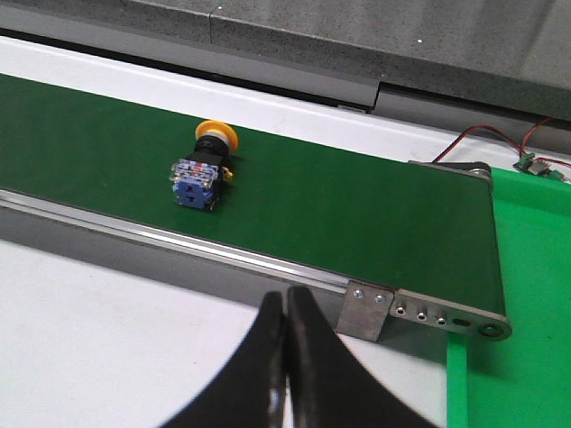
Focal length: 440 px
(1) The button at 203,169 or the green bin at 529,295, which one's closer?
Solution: button
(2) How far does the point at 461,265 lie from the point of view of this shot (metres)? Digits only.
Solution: 0.334
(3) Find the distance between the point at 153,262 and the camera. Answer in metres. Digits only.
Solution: 0.374
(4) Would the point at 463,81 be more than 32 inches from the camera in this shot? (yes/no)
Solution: no
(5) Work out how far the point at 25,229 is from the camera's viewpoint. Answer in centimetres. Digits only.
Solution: 39.3
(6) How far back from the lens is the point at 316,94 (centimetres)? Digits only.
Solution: 59.4
